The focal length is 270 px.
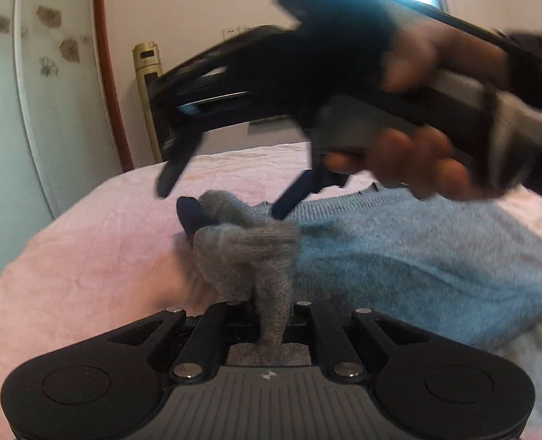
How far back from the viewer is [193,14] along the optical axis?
1.149 metres

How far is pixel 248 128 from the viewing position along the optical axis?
1.458 meters

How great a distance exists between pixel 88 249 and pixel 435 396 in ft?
1.289

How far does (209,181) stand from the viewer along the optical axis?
0.491m

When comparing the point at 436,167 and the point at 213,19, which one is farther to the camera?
the point at 213,19

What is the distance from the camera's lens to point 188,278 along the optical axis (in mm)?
239

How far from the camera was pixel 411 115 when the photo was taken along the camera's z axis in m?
0.117

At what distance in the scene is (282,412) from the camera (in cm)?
4.6

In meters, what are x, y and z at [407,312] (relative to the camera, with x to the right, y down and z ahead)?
(0.095, 0.064, 0.166)

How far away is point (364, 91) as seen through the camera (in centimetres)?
12.8

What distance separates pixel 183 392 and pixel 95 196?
2.093ft

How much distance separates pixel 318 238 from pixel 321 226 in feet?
0.073

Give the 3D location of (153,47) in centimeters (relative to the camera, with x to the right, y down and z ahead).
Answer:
(-56.6, -83.6, 104.3)

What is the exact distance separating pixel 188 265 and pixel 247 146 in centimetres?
132.2

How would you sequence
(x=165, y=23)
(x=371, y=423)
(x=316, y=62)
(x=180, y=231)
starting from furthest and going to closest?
(x=165, y=23), (x=180, y=231), (x=316, y=62), (x=371, y=423)

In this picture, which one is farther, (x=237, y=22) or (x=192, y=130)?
(x=237, y=22)

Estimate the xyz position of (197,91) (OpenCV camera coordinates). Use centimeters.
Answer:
(-3.9, -6.9, 13.1)

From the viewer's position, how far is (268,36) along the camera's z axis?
0.390 ft

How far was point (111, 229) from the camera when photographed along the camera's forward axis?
0.360 metres

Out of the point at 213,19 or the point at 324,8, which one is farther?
the point at 213,19

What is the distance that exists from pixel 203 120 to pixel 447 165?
0.130m

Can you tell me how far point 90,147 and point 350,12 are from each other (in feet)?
4.433

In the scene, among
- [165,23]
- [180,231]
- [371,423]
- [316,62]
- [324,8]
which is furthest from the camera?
[165,23]
